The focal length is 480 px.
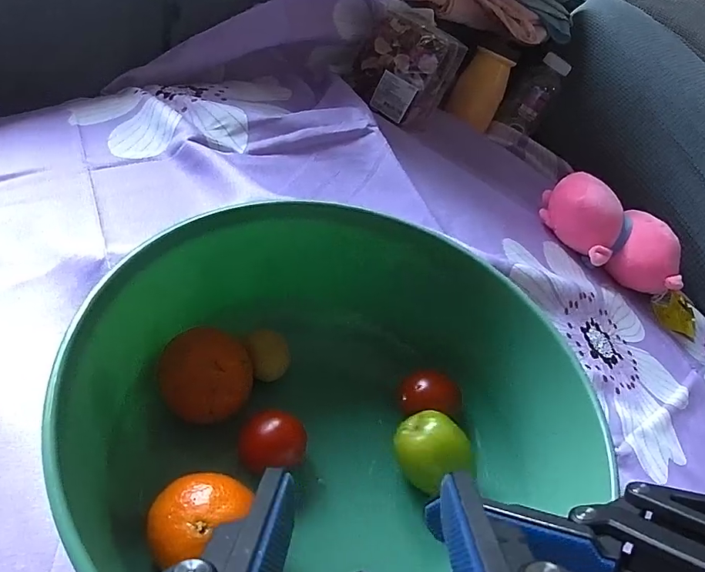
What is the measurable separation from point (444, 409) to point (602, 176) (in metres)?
0.53

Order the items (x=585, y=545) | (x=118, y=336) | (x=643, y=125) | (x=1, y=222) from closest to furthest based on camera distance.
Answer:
1. (x=585, y=545)
2. (x=118, y=336)
3. (x=1, y=222)
4. (x=643, y=125)

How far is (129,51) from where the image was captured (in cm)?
41.0

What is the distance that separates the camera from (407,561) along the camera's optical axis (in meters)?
0.18

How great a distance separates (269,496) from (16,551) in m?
0.11

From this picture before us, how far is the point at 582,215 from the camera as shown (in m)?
0.44

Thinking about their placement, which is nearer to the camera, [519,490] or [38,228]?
[519,490]

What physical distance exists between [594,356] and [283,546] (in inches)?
13.03

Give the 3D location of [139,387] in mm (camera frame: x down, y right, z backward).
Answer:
(39, -89, -179)

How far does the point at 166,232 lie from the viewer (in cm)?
16.7

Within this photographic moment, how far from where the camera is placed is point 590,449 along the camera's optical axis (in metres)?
0.17

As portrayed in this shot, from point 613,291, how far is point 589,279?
35 millimetres

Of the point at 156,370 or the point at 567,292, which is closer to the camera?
the point at 156,370

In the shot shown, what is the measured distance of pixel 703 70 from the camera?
1.785 ft

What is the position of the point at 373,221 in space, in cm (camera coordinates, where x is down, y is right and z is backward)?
(-3.0, 0.9, -21.6)

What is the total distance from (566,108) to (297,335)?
22.47 inches

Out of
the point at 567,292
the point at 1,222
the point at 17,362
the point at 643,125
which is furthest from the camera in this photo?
the point at 643,125

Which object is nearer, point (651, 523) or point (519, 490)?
point (651, 523)

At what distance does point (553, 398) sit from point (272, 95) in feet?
1.30

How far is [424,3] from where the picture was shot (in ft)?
1.77

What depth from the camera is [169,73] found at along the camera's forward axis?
0.43 metres

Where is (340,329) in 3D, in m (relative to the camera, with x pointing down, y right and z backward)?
(0.022, -0.006, -0.239)

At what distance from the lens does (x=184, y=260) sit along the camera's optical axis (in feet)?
0.59
